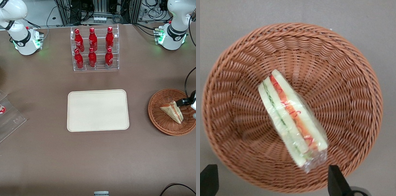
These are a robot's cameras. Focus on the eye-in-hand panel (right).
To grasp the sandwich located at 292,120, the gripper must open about 5.6 centimetres.
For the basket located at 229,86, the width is 28.6 centimetres.
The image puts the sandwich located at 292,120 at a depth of 26.2 centimetres.
